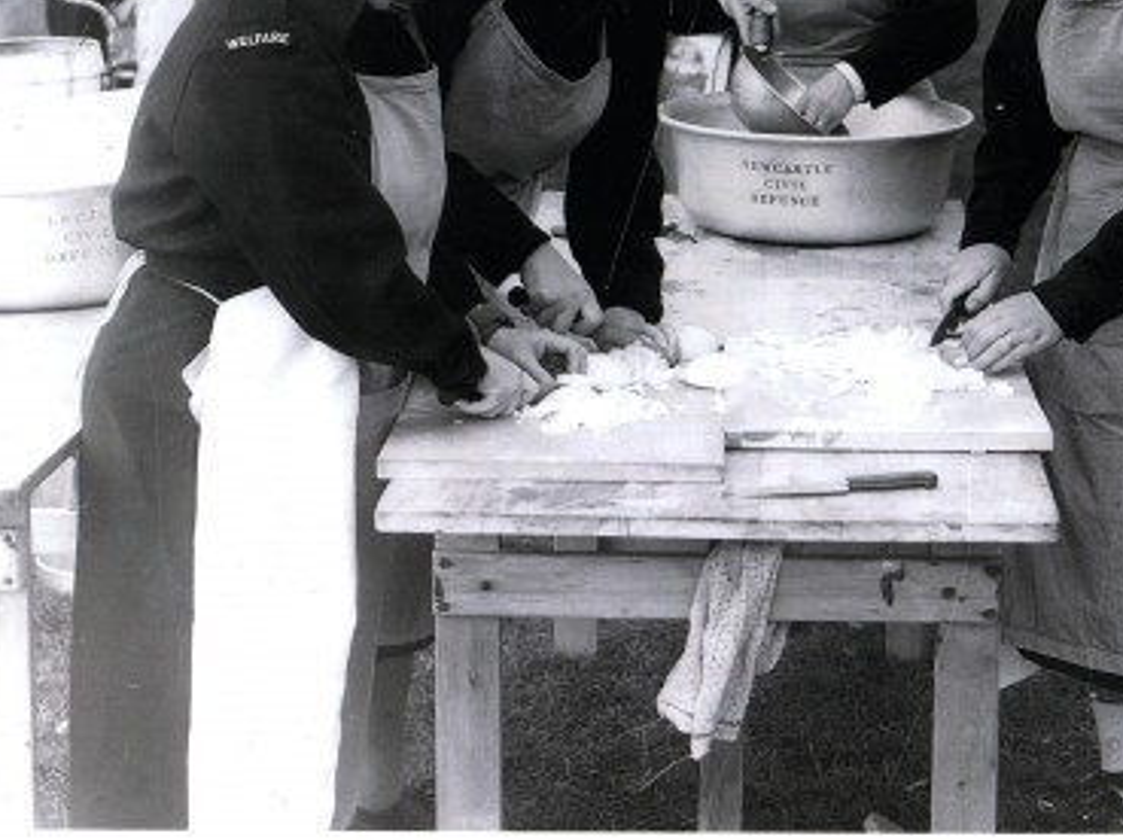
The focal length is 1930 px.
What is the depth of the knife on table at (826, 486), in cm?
232.2
